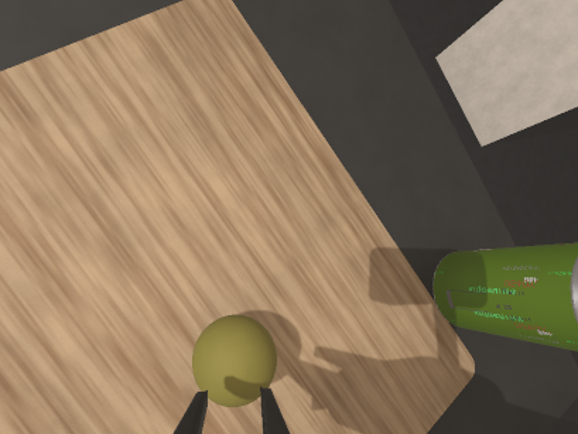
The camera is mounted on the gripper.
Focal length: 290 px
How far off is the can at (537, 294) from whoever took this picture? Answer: about 20.7 centimeters
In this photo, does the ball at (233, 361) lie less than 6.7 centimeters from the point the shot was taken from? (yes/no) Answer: no
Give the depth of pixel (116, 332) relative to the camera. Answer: about 18.5 centimeters
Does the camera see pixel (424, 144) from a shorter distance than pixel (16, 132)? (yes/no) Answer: no
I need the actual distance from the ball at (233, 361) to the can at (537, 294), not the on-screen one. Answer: about 20.4 centimeters
